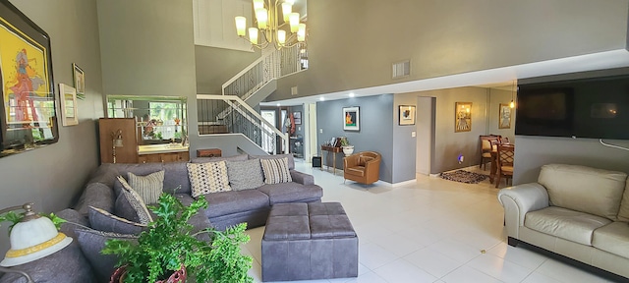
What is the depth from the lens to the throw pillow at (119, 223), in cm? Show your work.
Edge pixels: (88, 208), (144, 229)
Real span parallel to the image plane ≈ 38.2 cm
Apparent span = √((144 - 88)² + (229 - 208)²) = 60 px
Focal length ≈ 270 px
Distance from the camera = focal length · real span / apparent span = 270 · 38.2 / 60 = 171.9 cm
